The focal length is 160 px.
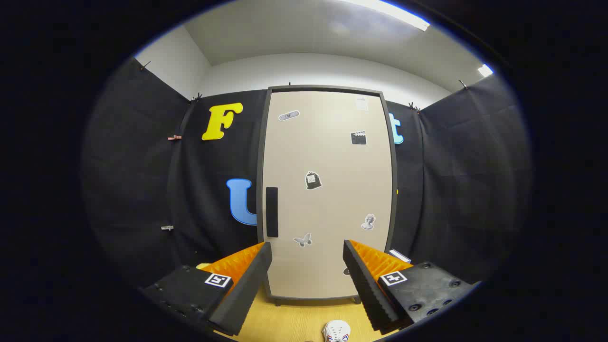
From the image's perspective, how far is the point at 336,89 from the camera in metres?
0.428

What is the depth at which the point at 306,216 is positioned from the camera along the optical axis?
388mm

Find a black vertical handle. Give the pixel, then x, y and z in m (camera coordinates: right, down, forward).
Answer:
(271, 211), at (-0.092, 0.101, 0.382)

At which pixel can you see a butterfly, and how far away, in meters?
[303,241], 0.383 meters

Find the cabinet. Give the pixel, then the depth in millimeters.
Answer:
(327, 194), 392 millimeters

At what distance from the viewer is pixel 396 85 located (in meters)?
1.026

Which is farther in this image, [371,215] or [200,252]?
[200,252]

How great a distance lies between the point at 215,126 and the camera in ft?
2.938

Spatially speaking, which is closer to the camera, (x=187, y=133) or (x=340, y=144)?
(x=340, y=144)

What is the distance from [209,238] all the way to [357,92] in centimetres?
121.2

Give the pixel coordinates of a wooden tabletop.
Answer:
(294, 318)

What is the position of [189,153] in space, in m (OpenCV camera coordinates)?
(-0.834, -0.194, 0.853)

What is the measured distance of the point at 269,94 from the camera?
17.00 inches

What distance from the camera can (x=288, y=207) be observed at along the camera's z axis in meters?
0.390

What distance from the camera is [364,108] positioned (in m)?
0.415

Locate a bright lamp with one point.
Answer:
(394, 12)

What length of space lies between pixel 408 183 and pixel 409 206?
0.189 m

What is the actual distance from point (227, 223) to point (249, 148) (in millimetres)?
556

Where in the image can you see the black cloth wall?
[456,180]

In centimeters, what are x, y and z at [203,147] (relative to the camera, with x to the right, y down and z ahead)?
(-71.6, -23.3, 87.5)

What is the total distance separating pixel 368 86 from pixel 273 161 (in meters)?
1.192

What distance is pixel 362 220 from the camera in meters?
0.385
